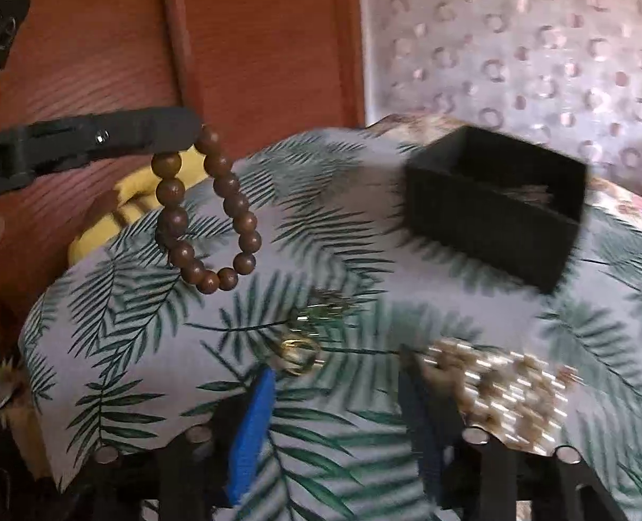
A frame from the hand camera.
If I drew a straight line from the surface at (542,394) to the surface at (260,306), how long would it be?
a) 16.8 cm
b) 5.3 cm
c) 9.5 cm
a
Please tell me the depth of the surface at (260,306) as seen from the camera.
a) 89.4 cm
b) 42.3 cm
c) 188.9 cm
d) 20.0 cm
d
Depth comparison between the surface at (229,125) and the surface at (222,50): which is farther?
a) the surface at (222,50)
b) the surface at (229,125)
b
